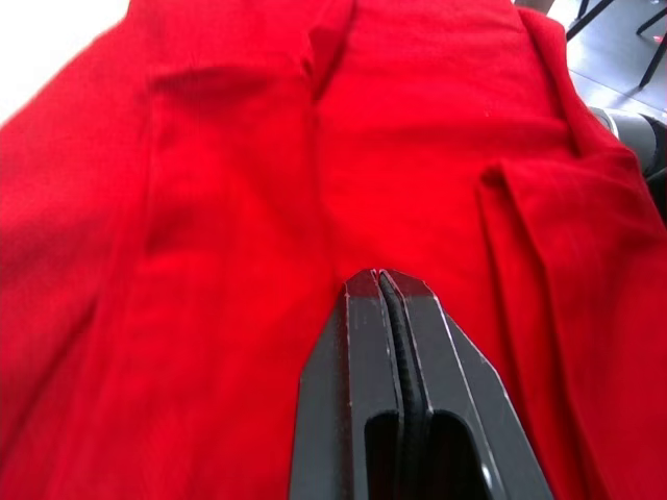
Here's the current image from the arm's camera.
Question: closest to cam between the spot at (x=110, y=340) and the spot at (x=290, y=159)? Reply in plain English.
Answer: The spot at (x=110, y=340), I think.

Question: Distance from the spot at (x=110, y=340) to the spot at (x=193, y=272)? Reply in plain English.
Answer: About 2.3cm apart.

Question: Do you think the spot at (x=464, y=51) or the spot at (x=558, y=175) is closer to the camera? Reply in plain English.
Answer: It looks like the spot at (x=558, y=175) is nearer.

Question: the spot at (x=558, y=242) or the spot at (x=365, y=29) nearer to camera
Reply in plain English.
Answer: That's the spot at (x=558, y=242).

